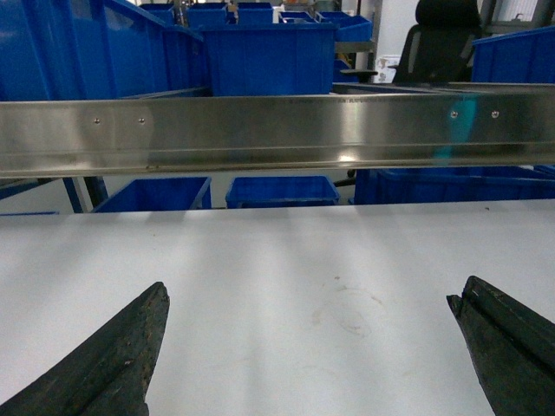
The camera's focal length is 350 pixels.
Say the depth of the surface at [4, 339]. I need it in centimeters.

Approx. 34.2 centimeters.

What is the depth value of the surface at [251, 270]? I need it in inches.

Approx. 16.8 inches.

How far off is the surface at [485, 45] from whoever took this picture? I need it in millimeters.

Approx. 1194 millimeters.

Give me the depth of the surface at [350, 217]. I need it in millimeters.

Approx. 536 millimeters.

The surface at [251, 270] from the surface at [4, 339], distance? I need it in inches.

Approx. 10.0 inches.

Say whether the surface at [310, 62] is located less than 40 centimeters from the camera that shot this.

No.

